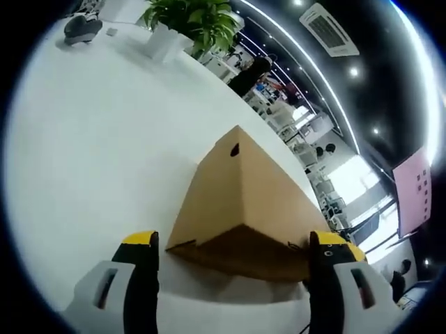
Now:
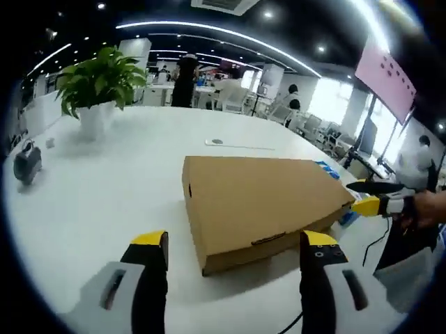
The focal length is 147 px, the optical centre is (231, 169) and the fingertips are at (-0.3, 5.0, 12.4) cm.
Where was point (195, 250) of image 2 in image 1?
[177, 219]
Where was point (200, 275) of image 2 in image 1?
[164, 248]
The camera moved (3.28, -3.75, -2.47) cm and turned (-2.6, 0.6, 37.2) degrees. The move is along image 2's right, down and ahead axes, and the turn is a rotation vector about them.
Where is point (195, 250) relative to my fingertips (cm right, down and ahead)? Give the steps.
Same point in image 1: (177, 219)
Lens distortion: too large to triangulate
Depth ≈ 18.0 cm
Right of the camera ≈ -5.1 cm
Down from the camera ≈ 11.4 cm
Offset = (right, down, depth) − fingertips = (-5.1, 11.4, 18.0) − (-0.3, 5.0, 12.4) = (-4.8, 6.4, 5.6) cm
Is that point where the fingertips would close? no
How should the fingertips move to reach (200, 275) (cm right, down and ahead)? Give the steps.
Same point in image 1: (164, 248)
Lens distortion: too large to triangulate
Depth ≈ 15.3 cm
Right of the camera ≈ -4.1 cm
Down from the camera ≈ 13.9 cm
Offset = (right, down, depth) − fingertips = (-4.1, 13.9, 15.3) − (-0.3, 5.0, 12.4) = (-3.8, 8.9, 2.9) cm
Is that point where the fingertips would close? no
